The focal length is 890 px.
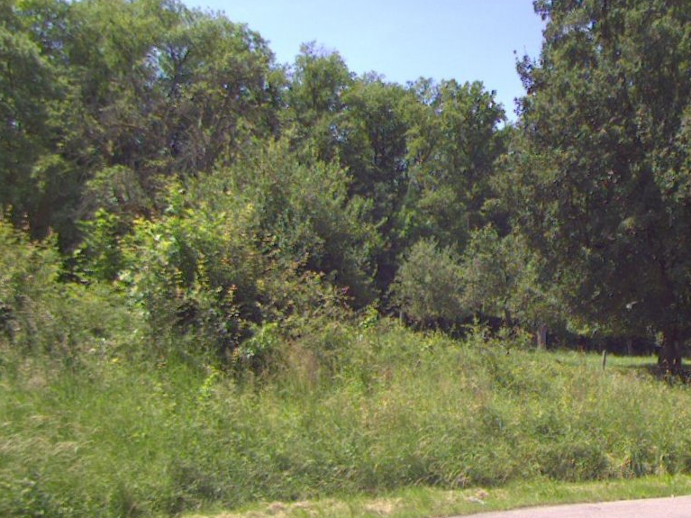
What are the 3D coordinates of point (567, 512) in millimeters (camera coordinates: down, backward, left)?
(2424, -8524, -2224)

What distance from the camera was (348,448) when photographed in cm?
1205

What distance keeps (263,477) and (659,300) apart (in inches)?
896

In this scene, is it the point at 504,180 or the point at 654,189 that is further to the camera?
the point at 504,180

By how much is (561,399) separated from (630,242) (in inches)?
546

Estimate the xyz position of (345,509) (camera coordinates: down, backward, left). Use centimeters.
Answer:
(233, -845, 0)

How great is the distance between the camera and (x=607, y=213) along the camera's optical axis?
27.3m

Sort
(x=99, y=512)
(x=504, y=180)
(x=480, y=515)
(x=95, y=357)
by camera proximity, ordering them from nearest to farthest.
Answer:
(x=480, y=515) → (x=99, y=512) → (x=95, y=357) → (x=504, y=180)

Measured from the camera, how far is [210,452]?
1121 cm

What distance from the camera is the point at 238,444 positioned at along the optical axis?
11.6 meters

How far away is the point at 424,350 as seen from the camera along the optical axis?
52.7ft

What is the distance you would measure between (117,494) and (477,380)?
6509mm

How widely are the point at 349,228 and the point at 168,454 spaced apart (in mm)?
22862

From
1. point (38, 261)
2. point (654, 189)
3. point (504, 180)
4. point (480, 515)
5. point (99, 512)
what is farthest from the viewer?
point (504, 180)

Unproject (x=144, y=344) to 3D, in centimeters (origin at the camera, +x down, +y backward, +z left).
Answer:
(123, -1343, 293)

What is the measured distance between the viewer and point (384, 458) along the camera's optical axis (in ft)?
40.1

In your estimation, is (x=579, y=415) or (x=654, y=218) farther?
(x=654, y=218)

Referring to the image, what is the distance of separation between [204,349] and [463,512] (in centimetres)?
661

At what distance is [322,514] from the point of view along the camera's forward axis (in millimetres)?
8110

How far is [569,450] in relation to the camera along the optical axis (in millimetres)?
14182

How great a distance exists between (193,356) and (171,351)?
56 centimetres

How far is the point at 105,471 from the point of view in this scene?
32.7ft

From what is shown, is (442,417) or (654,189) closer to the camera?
(442,417)
